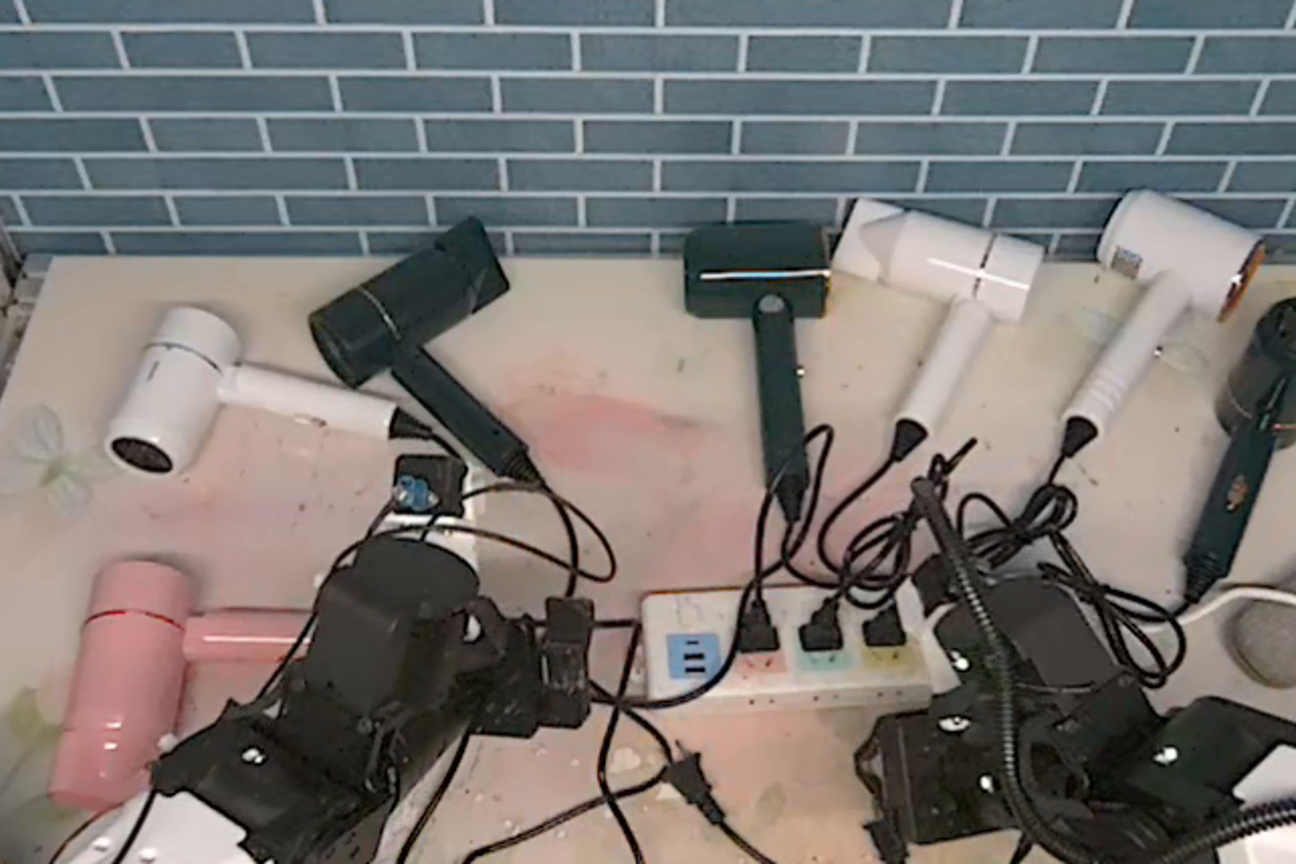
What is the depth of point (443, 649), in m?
0.653
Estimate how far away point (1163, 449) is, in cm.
112.0
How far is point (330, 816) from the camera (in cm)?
60.3
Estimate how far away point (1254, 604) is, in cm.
100.5
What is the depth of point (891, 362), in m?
1.161
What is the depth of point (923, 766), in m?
0.775
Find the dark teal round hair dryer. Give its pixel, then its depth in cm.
(1274, 394), 107.3 cm
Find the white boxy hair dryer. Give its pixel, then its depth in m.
(939, 366), 1.129 m
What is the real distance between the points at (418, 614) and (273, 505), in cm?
49.2
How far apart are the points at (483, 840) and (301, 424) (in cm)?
35.2
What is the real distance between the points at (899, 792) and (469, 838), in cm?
28.4
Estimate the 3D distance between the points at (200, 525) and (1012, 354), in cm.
63.1
